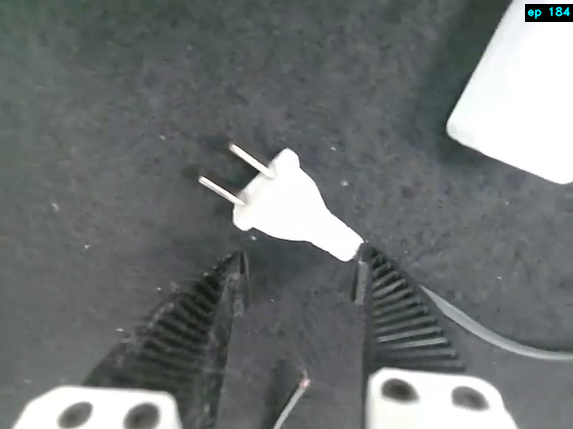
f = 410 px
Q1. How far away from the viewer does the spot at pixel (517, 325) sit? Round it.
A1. about 6 in

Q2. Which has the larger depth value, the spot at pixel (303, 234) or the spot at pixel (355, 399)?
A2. the spot at pixel (355, 399)

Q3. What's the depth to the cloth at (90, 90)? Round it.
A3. about 4 in

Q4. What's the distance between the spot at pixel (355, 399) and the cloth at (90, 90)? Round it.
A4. about 6 in

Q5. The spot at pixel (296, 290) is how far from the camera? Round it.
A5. about 5 in

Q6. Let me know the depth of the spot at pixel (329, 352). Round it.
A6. about 6 in

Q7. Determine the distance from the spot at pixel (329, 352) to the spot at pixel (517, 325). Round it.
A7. about 3 in

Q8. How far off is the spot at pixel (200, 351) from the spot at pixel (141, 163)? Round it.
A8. about 2 in

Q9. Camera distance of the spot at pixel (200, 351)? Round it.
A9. about 4 in

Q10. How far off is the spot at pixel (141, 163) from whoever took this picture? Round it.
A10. about 4 in

